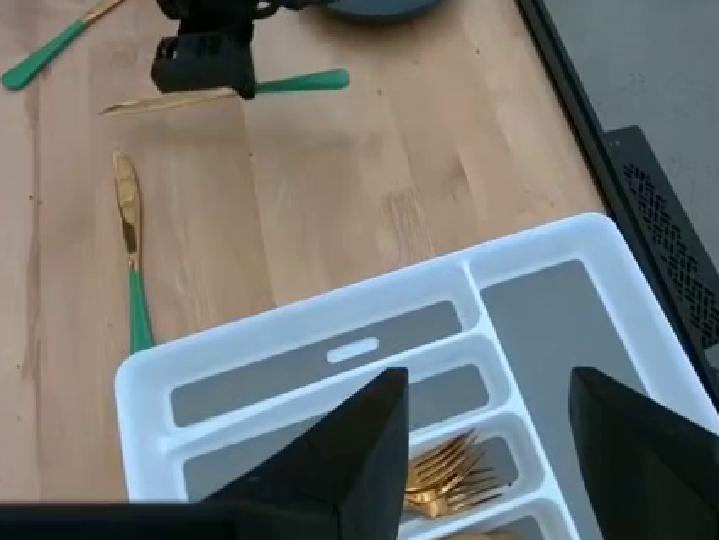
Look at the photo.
> Does the knife handle at (139, 308) appear on the right-hand side relative to the gripper?
no
> Is the white tray at (244, 380) left or right of the robot hand?
left
> From the fingertips, how far forward (along the gripper axis) is the knife handle at (139, 308) in centimetres? Leave out the unit.
31.9
> How much approach distance remains between the fingertips and the white tray at (244, 380) in centimetres? Leave out the unit.
27.8
